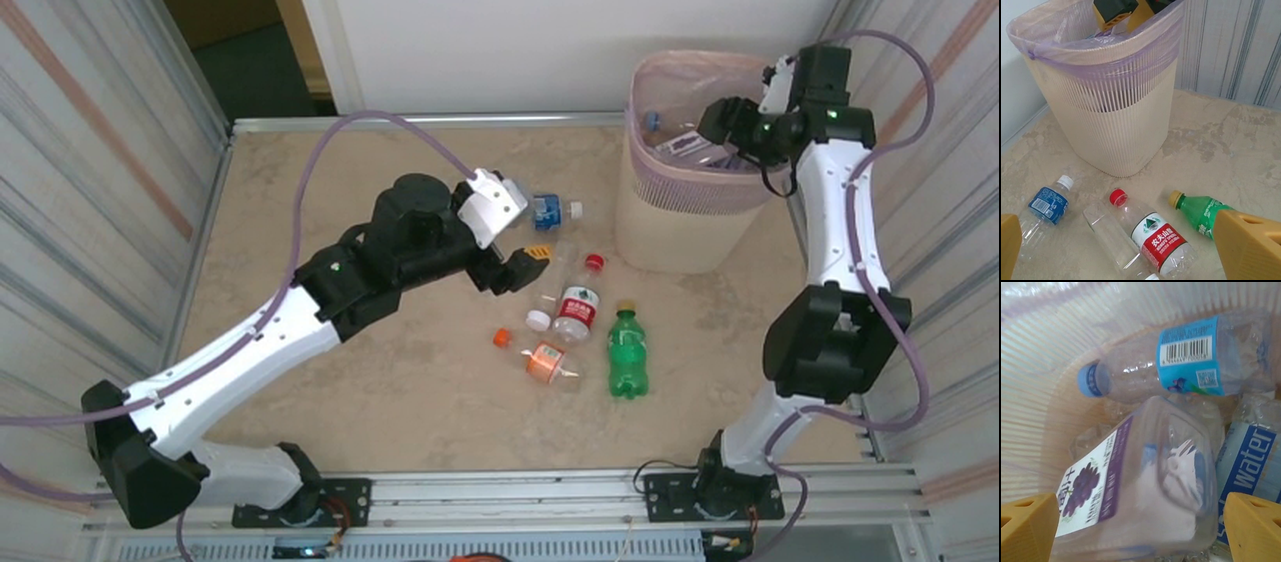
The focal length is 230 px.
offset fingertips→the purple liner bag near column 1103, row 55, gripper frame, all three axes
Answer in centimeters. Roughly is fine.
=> left 1 / up 4 / forward 21
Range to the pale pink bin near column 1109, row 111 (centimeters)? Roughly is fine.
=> 34
